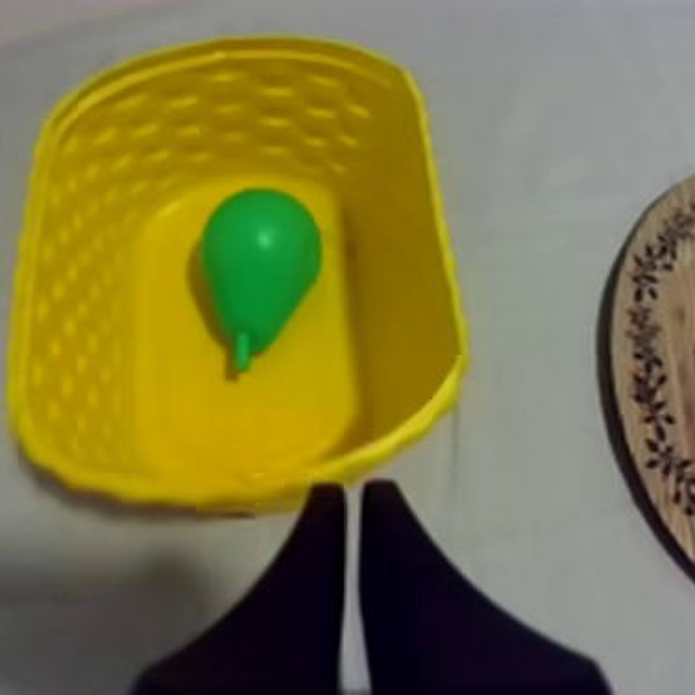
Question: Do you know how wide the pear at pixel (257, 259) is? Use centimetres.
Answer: That'd be about 6.0 centimetres.

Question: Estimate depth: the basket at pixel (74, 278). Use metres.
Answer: 0.348 metres or so.

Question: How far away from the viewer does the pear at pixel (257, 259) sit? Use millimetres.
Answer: 356 millimetres, roughly.

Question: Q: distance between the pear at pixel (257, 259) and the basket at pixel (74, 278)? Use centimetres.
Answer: Roughly 9.6 centimetres.

